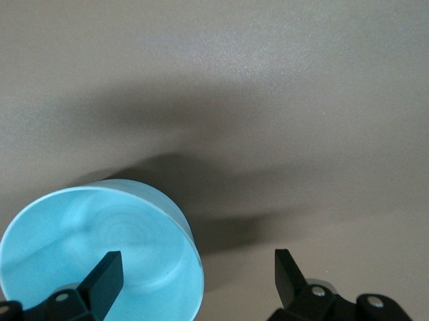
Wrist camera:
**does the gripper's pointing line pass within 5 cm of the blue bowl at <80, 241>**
No

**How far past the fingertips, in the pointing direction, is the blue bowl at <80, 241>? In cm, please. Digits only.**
2.9

